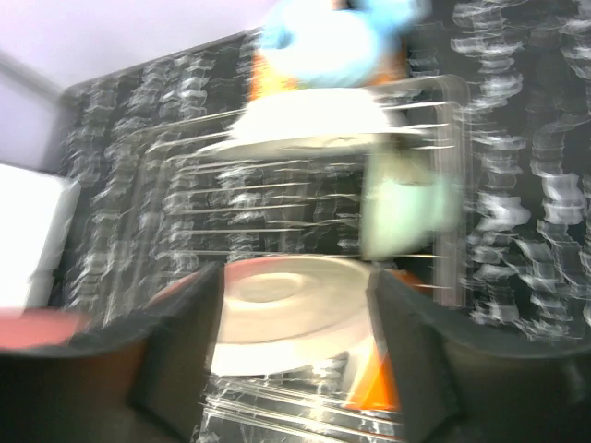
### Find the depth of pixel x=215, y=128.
Around 592 mm.

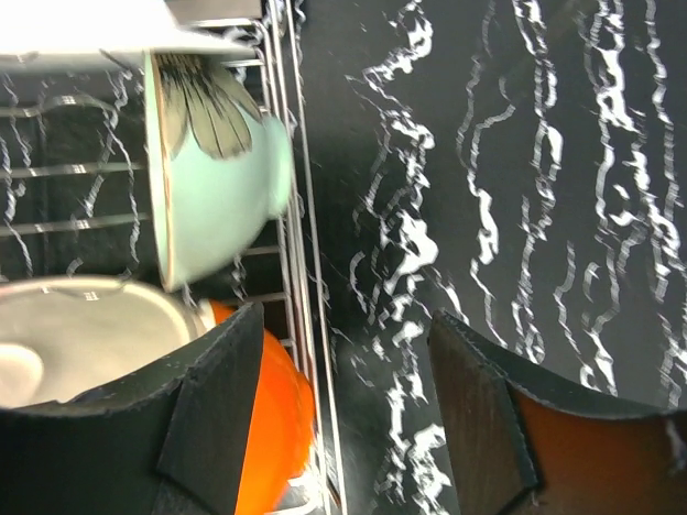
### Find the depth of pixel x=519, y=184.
Around 317 mm.

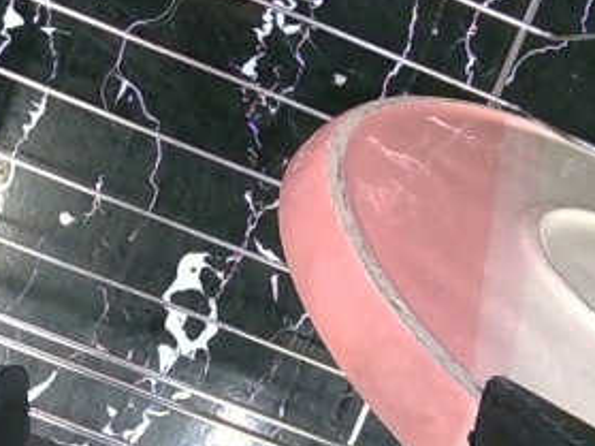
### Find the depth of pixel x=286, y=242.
Around 205 mm.

